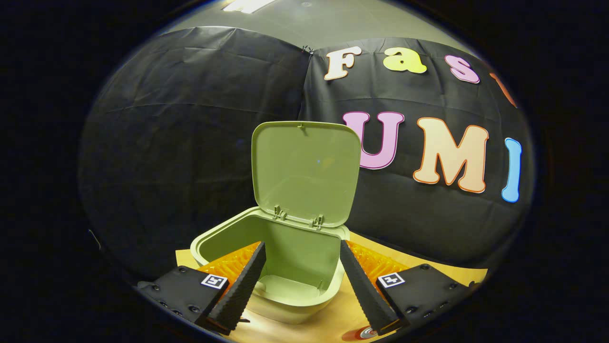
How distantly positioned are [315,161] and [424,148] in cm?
57.1

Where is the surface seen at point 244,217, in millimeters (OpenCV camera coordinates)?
(-100, 60, 258)

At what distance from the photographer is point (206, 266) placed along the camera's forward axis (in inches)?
3.35

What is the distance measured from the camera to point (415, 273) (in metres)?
0.06

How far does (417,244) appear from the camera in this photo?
1.693 feet

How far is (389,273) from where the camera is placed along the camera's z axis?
7.5cm

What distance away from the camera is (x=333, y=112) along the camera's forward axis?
80.0cm

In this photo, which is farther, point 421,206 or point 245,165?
point 245,165

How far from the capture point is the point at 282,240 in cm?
29.7

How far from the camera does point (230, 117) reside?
2.434 feet

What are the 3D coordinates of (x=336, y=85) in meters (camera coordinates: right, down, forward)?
(0.218, -0.705, 0.752)

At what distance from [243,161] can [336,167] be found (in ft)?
2.39

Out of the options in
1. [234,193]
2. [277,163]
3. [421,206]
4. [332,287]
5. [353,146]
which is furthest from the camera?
[234,193]

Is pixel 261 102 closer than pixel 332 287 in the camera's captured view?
No

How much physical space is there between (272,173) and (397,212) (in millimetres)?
612

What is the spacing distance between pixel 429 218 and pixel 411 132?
1.406 feet

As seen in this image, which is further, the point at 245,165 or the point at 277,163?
the point at 245,165

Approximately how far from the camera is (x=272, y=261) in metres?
0.35

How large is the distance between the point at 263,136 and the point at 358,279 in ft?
0.80

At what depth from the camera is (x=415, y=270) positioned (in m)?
0.06

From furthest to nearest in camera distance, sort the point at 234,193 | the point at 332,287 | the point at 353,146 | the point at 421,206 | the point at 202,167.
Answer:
the point at 234,193
the point at 202,167
the point at 421,206
the point at 353,146
the point at 332,287

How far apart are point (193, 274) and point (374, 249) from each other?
67.3cm

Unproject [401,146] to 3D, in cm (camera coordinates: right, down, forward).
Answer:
(44.0, -20.3, 55.9)
